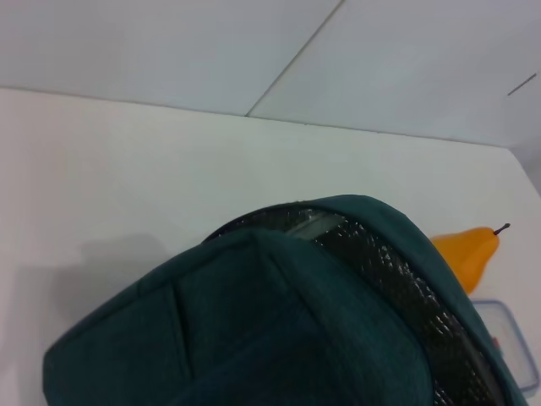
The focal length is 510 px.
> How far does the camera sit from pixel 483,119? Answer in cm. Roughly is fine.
about 75 cm
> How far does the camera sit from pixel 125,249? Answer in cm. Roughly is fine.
about 37 cm
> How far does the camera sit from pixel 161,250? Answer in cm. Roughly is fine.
about 39 cm
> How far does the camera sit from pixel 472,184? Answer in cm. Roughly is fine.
about 76 cm
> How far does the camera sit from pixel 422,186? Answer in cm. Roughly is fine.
about 67 cm
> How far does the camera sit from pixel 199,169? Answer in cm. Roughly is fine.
about 46 cm
